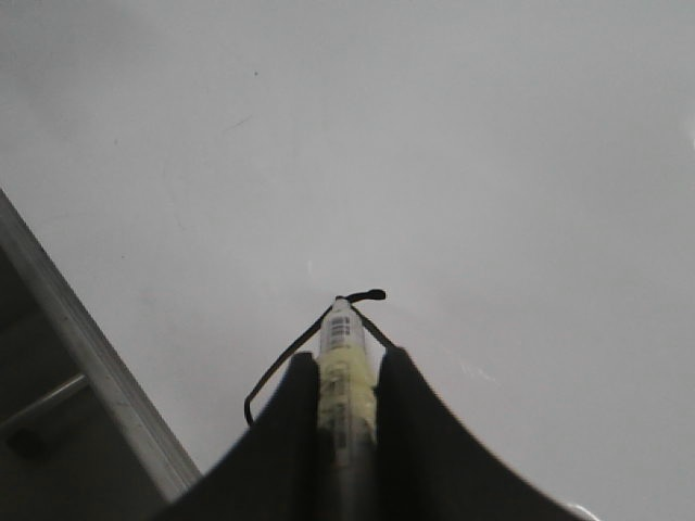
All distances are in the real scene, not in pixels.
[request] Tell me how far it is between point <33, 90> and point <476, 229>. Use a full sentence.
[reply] From point <33, 90> to point <476, 229> it is 0.25 metres.
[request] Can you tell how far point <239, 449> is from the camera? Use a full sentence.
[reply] The distance between the lens and point <239, 449> is 0.08 metres.
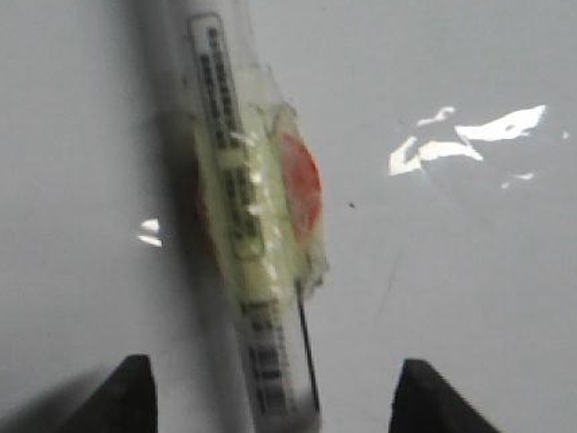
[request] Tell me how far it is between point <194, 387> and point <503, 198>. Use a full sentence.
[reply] From point <194, 387> to point <503, 198> it is 0.10 metres.
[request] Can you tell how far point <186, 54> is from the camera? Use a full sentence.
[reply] The distance between the lens and point <186, 54> is 0.12 metres.
